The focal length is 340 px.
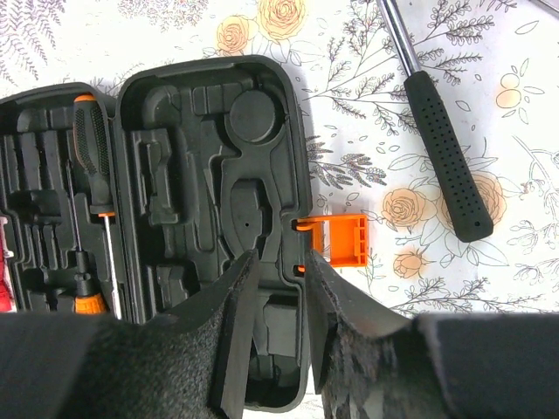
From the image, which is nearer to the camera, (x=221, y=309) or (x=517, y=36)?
(x=221, y=309)

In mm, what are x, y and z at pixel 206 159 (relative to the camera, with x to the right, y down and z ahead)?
(-56, -40, 250)

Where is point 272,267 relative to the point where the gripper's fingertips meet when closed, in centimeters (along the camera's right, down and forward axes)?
(-0.7, 2.1, 10.3)

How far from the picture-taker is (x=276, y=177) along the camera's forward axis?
0.227 metres

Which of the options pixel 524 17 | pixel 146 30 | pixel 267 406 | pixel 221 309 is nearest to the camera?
pixel 221 309

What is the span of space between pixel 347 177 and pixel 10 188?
313mm

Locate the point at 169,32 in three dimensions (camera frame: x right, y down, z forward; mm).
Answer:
(-89, -143, 269)

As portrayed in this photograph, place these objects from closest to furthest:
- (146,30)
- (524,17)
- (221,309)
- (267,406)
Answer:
1. (221,309)
2. (524,17)
3. (267,406)
4. (146,30)

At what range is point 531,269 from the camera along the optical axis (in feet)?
0.686

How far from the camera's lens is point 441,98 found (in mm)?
203

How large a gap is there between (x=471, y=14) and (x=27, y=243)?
40.2 cm

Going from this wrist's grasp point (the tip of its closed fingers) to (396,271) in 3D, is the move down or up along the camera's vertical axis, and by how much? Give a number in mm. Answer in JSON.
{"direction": "down", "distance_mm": 21}

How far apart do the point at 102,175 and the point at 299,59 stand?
179 millimetres

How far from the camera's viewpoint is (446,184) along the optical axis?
0.205 m

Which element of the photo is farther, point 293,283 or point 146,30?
point 146,30

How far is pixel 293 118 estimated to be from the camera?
0.212 meters

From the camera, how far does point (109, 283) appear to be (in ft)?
0.996

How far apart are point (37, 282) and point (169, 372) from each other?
0.380 metres

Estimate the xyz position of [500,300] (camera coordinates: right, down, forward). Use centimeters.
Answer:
(14.0, 5.6, 21.7)

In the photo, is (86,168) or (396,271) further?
(86,168)

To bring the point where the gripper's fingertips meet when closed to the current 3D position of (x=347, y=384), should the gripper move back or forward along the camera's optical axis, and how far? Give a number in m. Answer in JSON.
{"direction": "back", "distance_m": 0.090}

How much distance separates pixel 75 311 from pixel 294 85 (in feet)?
0.931

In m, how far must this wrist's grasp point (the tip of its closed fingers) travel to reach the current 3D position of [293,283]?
0.081

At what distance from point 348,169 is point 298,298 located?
9.5 cm

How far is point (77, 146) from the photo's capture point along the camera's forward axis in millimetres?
270

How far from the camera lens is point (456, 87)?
208mm

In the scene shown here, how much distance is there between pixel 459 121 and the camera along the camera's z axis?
0.210 meters
